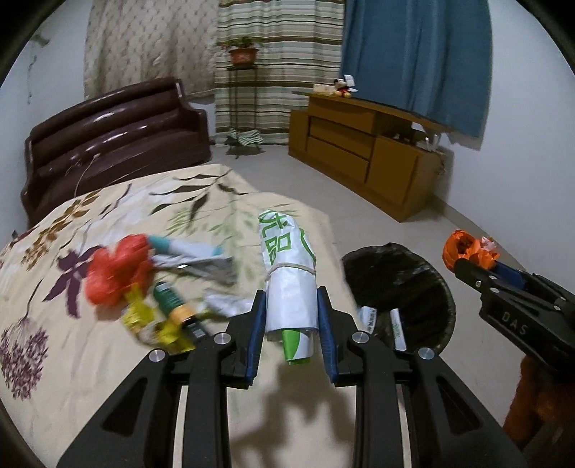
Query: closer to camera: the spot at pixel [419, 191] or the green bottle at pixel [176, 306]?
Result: The green bottle at pixel [176, 306]
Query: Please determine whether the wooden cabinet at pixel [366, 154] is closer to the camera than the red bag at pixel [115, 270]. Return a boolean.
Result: False
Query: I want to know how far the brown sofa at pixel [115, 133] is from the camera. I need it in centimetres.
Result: 142.5 cm
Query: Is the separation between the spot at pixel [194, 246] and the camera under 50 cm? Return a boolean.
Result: True
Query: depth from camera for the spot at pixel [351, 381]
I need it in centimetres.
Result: 6.4 cm
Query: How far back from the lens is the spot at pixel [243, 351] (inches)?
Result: 2.9 in
